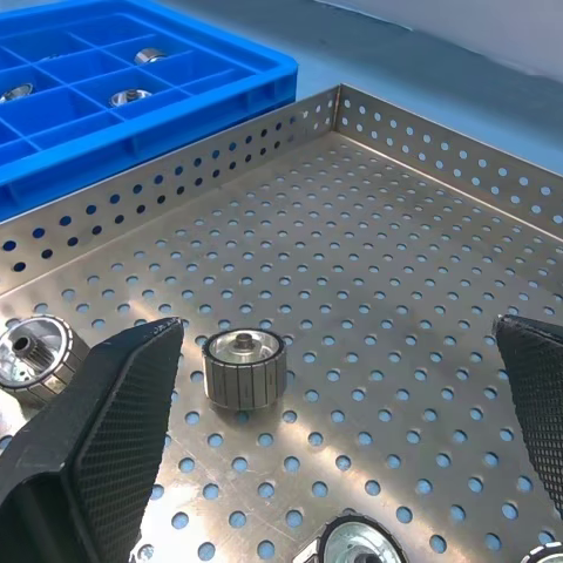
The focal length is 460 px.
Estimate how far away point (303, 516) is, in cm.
18.2
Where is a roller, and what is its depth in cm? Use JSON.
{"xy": [244, 367], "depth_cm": 19.0}
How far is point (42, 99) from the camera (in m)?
0.339
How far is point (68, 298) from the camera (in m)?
0.255
